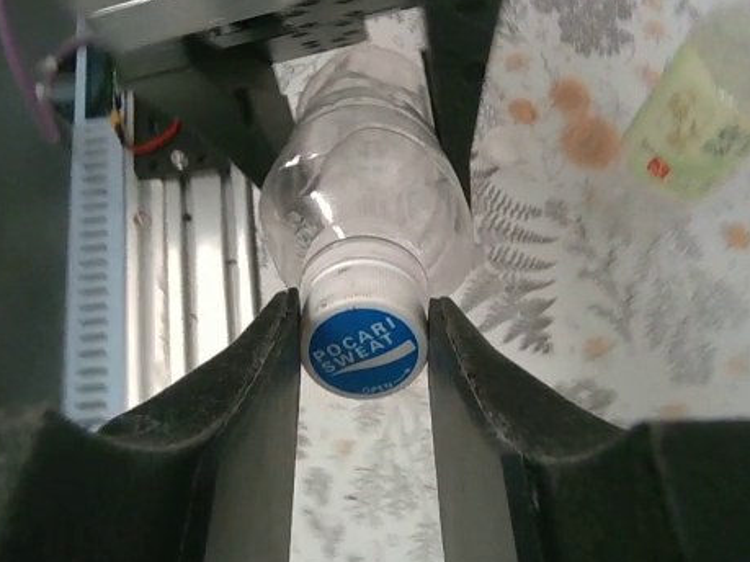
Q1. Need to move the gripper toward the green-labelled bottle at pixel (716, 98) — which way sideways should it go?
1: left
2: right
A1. 2

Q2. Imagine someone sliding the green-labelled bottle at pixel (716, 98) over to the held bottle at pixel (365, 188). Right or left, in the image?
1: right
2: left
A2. 2

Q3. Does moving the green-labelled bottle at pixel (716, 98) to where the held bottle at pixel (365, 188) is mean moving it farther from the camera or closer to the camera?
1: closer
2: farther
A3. 1

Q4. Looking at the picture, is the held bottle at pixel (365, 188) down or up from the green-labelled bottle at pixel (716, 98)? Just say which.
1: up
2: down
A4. 2

